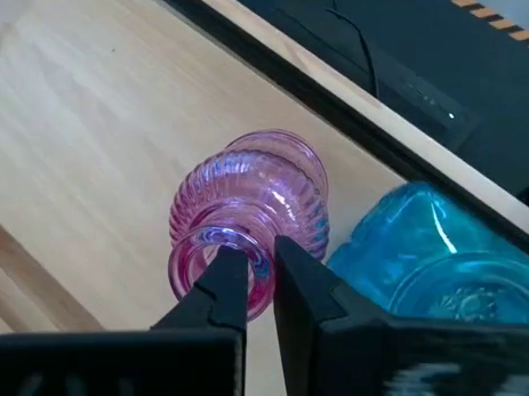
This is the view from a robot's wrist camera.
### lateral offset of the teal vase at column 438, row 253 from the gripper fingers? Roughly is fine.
58 mm right

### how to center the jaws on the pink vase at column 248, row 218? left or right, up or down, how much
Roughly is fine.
3 mm left; 9 mm up

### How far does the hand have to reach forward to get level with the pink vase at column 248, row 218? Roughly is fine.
6 mm

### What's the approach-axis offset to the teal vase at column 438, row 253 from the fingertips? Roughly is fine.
7 mm

